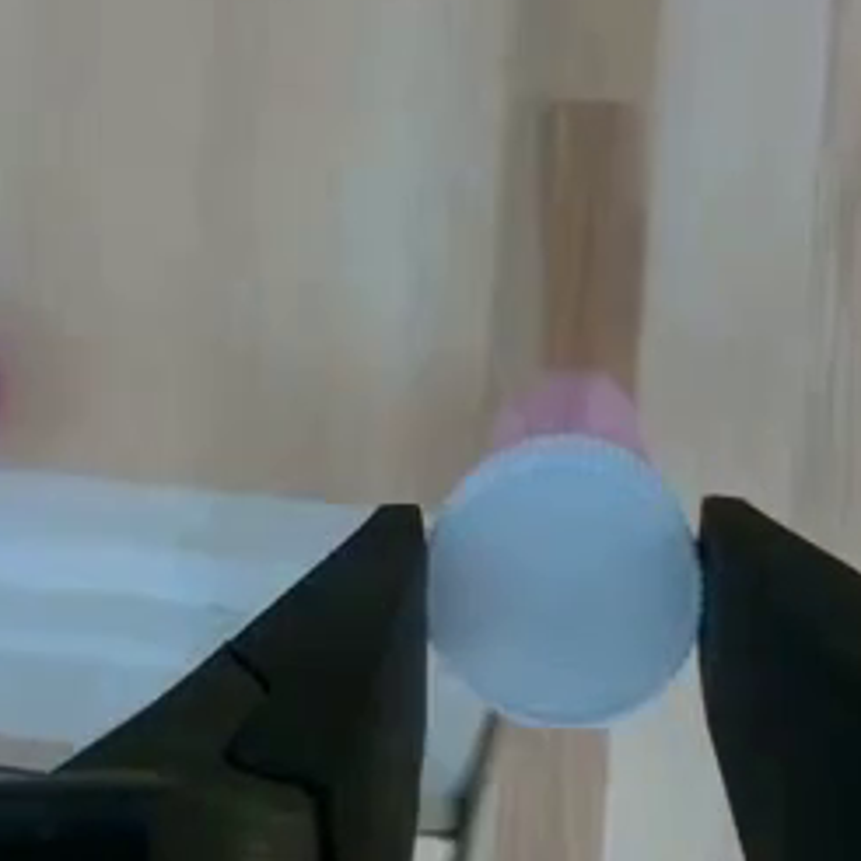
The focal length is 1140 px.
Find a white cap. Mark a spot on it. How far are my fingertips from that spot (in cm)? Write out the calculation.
Where the fingertips would meet: at (554, 558), depth ≈ 11.0 cm
White cap: at (565, 572), depth ≈ 10.3 cm
Forward = object depth − fingertip depth = 10.3 − 11.0 = -0.7 cm
Right of the fingertips ≈ 0.0 cm
Down from the fingertips ≈ 0.0 cm
Total distance = √(forward² + right² + down²) = √((-0.7)² + 0.0² + 0.0²) = 0.7 cm
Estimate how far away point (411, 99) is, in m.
0.164
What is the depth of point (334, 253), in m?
0.167
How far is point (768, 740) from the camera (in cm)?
8.5
